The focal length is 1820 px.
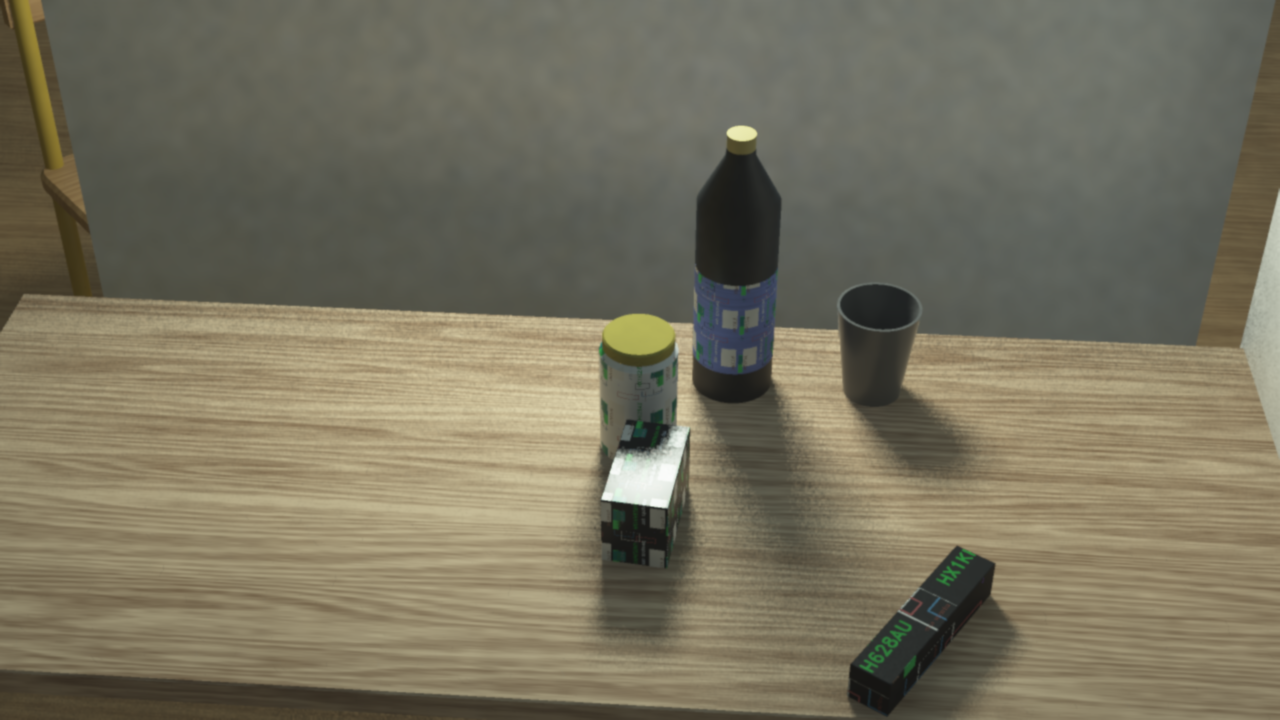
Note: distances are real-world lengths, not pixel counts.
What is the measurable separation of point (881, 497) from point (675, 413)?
22.8 cm

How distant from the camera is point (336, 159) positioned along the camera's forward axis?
2.293 meters

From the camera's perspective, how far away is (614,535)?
1762 mm

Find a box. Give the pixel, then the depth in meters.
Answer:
(645, 494), 1.744 meters

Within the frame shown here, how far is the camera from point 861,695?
5.347 ft

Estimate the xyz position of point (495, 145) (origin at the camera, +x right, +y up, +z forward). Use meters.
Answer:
(-0.179, 0.266, 2.264)

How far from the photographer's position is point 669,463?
1.781 meters

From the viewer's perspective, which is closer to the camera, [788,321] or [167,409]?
[167,409]

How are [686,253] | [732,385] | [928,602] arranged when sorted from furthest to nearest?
[686,253] > [732,385] > [928,602]

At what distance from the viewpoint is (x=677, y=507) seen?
1799 mm

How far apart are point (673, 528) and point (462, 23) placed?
72.3 cm

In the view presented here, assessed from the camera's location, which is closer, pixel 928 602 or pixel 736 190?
pixel 928 602

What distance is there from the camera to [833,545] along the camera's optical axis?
1.803 metres

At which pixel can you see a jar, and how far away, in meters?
(636, 375), 1.820 meters

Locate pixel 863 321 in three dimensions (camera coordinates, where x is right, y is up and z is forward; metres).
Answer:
(0.244, 0.042, 1.994)

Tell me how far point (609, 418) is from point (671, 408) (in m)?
0.064

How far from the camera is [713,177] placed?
1.858 m

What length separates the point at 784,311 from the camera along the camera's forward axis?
238.2 centimetres

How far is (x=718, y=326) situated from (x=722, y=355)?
0.122 feet
